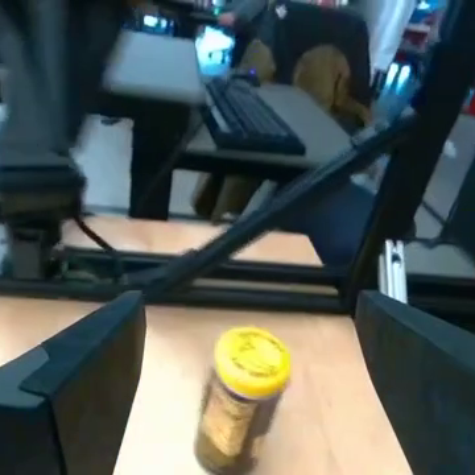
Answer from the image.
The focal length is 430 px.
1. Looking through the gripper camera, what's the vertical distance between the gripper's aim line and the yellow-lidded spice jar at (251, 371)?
Down 10.8 cm.
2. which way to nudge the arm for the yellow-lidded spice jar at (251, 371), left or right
Right.
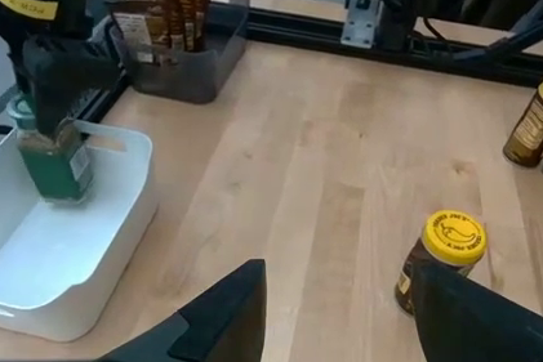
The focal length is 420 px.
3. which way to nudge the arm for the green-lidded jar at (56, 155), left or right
Left.
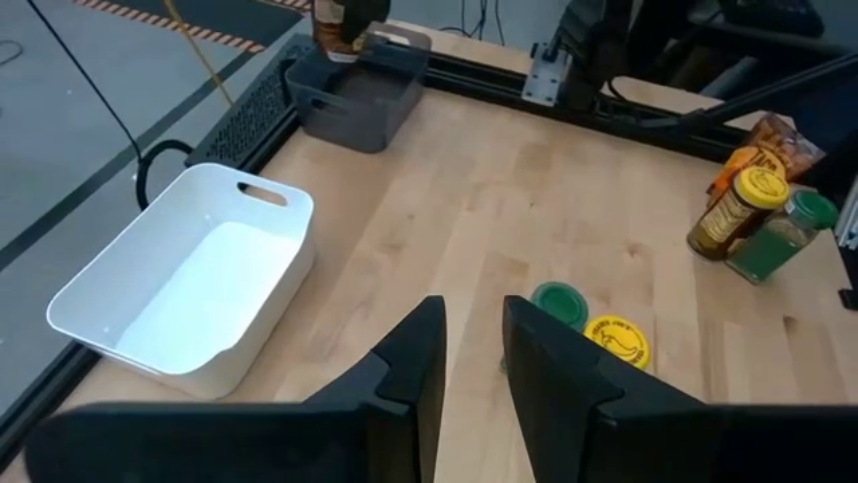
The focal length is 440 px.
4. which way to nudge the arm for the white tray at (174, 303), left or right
Left.
